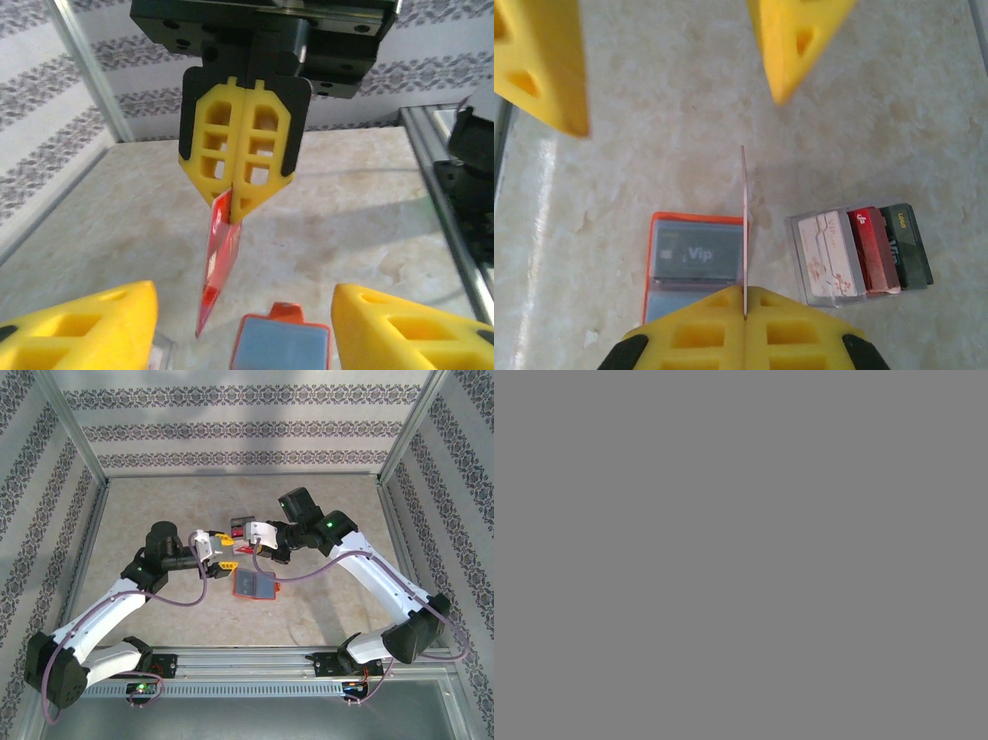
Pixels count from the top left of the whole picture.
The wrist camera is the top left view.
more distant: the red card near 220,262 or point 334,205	point 334,205
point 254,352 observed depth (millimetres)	326
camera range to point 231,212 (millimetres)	138
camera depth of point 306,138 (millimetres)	657
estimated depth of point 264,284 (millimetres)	399
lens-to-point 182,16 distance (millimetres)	116
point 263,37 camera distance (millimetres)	112
